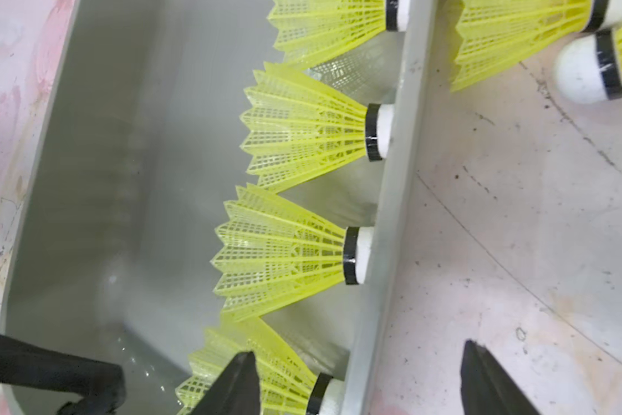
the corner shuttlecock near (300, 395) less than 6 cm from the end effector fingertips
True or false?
False

